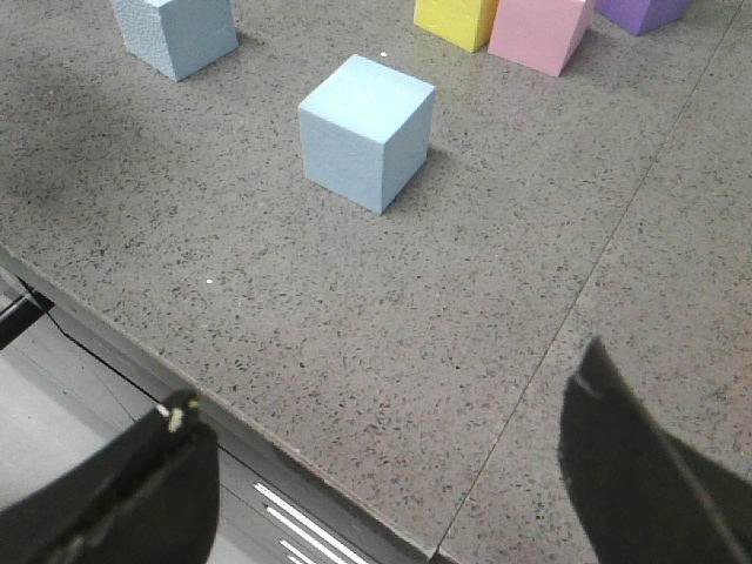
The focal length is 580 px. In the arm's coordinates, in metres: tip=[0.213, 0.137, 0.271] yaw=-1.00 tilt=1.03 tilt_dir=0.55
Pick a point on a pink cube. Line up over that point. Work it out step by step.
Pink cube: at (536, 34)
Spot straight below the gripper: below the picture
Error right in the picture ≈ 0.125 m
Error up in the picture ≈ 0.357 m
Picture right, in the arm's axes = (cos(yaw), sin(yaw)) = (cos(-1.00), sin(-1.00)) = (0.540, -0.841)
Picture up, in the arm's axes = (-sin(yaw), cos(yaw)) = (0.841, 0.540)
Move = error right * picture right + error up * picture up = 0.125 * (0.540, -0.841) + 0.357 * (0.841, 0.540) = (0.368, 0.088) m
New position = tip + move = (0.213, 0.137) + (0.368, 0.088) = (0.581, 0.225) m
Length of the move = sqrt(0.368^2 + 0.088^2) = 0.378 m
Already lined up (within 0.02 m)? 0.378 >= 0.02, so no
